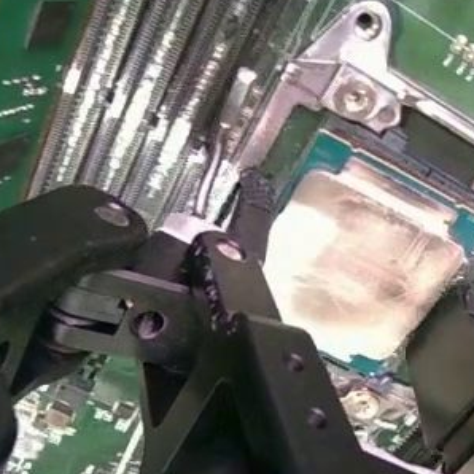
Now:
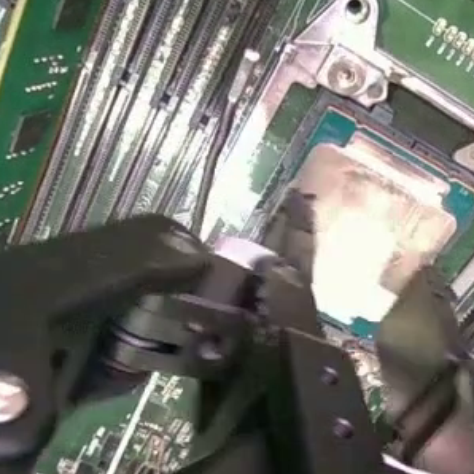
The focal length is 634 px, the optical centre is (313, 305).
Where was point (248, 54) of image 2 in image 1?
[242, 75]
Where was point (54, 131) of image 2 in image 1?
[34, 156]
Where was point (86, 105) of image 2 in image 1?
[69, 128]
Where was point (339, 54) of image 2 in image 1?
[347, 75]
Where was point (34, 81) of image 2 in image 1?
[5, 105]
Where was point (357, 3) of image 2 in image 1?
[367, 18]
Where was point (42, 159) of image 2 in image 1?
[20, 187]
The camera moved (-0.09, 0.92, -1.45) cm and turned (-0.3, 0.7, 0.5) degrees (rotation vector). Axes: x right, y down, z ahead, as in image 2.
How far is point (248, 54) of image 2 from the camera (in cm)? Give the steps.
Same point in image 1: (242, 75)
Lens distortion: small
With the camera's turn undone = (242, 75) rotated by (0.3, -0.7, -0.5) degrees = (232, 72)
Parallax in y = 72 - 54 = 18 px
Pixels from centre = 72 - 305 = -233 px
Depth = (focal length * move down - pixels from centre * move ahead) / parallax = (634 * 0.92 - (-233) * (-1.45)) / 18 = (583.28 - 337.85) / 18 = 245.43 / 18 = 13.6 cm
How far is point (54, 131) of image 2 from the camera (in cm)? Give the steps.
Same point in image 1: (34, 156)
Lens distortion: small
With the camera's turn undone = (34, 156) rotated by (0.3, -0.7, -0.5) degrees = (23, 154)
Parallax in x = 23 - 54 = -31 px
Pixels from centre = 23 - 313 = -290 px
Depth = (focal length * move right - pixels from centre * move ahead) / parallax = (634 * (-0.09) - (-290) * (-1.45)) / (-31) = (-57.06 - 420.5) / (-31) = -477.56 / (-31) = 15.4 cm
